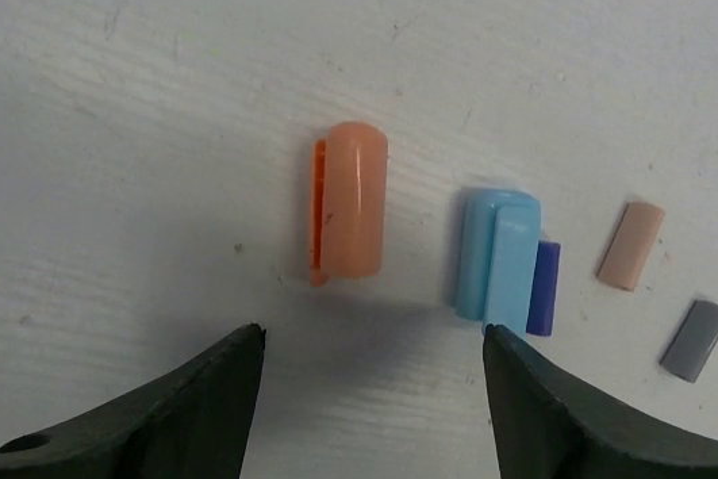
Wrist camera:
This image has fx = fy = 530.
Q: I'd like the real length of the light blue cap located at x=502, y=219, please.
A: 4.0 cm
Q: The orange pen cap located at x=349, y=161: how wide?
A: 1.9 cm
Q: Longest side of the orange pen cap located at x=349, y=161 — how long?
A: 4.0 cm
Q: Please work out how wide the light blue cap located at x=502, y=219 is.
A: 2.2 cm
